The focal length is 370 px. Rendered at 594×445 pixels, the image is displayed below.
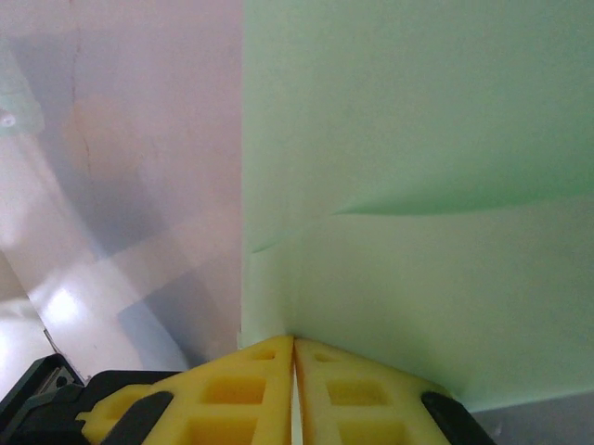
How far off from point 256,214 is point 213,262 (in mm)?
34

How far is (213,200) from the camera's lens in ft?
0.297

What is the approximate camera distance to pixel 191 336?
143 millimetres

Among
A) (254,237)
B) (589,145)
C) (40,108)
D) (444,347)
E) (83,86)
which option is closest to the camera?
(589,145)

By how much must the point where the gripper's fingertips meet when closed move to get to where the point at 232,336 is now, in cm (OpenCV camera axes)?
(-2.2, 0.3, 2.4)

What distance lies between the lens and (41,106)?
149 mm

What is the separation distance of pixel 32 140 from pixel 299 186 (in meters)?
0.180

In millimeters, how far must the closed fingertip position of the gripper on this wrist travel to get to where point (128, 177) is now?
78

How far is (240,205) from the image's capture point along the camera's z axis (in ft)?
0.270

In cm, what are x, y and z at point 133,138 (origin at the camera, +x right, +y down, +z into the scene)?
(-4.7, -2.4, 10.6)

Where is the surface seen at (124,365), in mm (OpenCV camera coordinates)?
(-128, 108, 273)

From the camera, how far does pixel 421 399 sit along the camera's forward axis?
0.062 metres

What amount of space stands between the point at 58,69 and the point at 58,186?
3.29 inches

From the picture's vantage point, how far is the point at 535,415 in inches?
2.12

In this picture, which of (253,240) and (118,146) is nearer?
(253,240)

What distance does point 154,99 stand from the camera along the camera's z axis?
89mm

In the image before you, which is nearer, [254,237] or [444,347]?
[444,347]

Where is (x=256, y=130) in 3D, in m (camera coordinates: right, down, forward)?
(-0.007, -0.017, 0.067)

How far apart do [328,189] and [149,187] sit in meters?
0.071

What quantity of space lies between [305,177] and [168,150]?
1.89 inches

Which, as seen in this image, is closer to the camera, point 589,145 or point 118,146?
point 589,145

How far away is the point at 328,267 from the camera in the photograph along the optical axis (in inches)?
2.75

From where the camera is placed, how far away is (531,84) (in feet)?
0.127

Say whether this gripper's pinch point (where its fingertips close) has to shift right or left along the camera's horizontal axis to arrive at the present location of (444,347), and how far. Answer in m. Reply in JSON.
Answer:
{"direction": "right", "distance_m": 0.024}

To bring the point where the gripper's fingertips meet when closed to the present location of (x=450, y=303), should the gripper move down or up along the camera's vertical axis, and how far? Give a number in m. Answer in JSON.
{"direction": "up", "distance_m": 0.021}

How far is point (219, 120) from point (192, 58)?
0.013 metres

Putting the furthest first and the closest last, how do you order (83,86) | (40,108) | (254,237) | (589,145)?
(40,108), (83,86), (254,237), (589,145)
